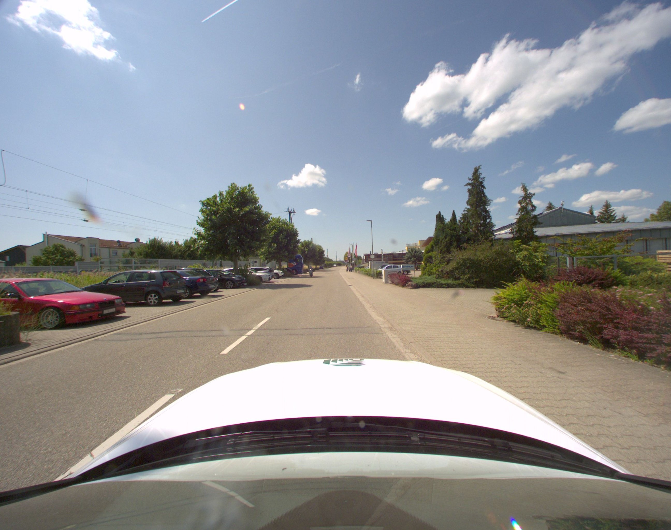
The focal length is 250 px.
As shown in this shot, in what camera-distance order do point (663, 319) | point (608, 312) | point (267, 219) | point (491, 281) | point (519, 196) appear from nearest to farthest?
point (663, 319) < point (608, 312) < point (491, 281) < point (519, 196) < point (267, 219)

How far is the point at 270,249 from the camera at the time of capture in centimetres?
3627

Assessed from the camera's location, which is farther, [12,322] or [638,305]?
[12,322]

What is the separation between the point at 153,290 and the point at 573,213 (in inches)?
1477

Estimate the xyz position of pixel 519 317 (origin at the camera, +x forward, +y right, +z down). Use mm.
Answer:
(5793, 4149, 1237)

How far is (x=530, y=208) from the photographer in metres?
17.4

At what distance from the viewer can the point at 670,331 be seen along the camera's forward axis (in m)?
3.30

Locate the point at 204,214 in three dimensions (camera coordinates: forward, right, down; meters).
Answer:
(19.23, -10.41, -3.70)

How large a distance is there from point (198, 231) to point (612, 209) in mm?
70370

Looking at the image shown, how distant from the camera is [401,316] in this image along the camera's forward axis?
712 centimetres

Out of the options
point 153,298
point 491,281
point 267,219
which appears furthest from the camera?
point 267,219

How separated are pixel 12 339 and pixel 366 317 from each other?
7616 mm

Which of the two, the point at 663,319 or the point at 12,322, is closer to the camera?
the point at 663,319

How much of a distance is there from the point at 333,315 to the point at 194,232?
1693 cm

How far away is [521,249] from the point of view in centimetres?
1527

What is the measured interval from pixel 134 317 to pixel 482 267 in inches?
644

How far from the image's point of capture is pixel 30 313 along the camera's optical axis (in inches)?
217

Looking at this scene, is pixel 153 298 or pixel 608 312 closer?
pixel 608 312

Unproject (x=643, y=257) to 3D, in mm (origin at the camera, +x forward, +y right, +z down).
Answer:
(15382, 18575, -353)

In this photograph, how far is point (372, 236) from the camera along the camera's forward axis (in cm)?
2806

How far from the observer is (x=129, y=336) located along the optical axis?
234 inches

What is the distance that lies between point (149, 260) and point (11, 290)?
49100 millimetres

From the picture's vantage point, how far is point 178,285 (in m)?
10.8
